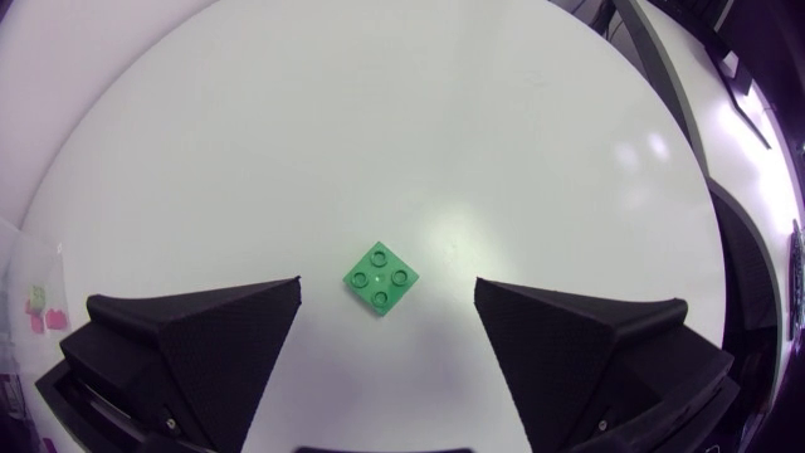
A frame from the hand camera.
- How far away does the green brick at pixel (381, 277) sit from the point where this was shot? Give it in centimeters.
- It's roughly 15.7 cm from the lens.
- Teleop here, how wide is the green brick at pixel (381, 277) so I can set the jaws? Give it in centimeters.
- About 3.1 cm across.
